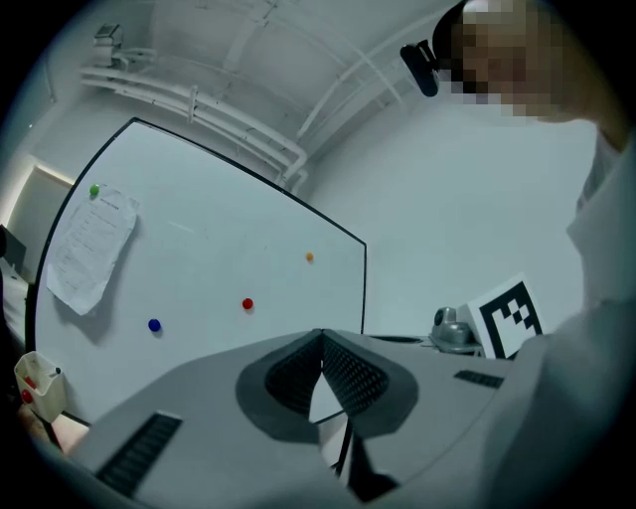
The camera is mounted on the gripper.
Could you check if point (213, 213) is closer to the camera than 700 millimetres? Answer yes or no. -> yes
In this picture, how far from the camera is point (345, 311) in millimetres? Reply in plain English. -> Around 643 millimetres.
Tell me the distance from the viewpoint to point (451, 210). In millimetres, please. Reply in plain English. -> Roughly 592 millimetres from the viewpoint.
Depth check: is point (299, 236) in front of point (202, 235) from the camera's point of view? Answer yes or no. -> no
Given 1000 millimetres, is point (306, 241) nearer the camera than that? Answer yes or no. -> yes
how far apart point (306, 241) and point (335, 302)
In millimetres, please. Reply in plain English. -> Estimated: 282 millimetres.
Say how far point (451, 210) is from point (213, 213). In millimetres, please. Reply in plain English. -> About 997 millimetres apart.
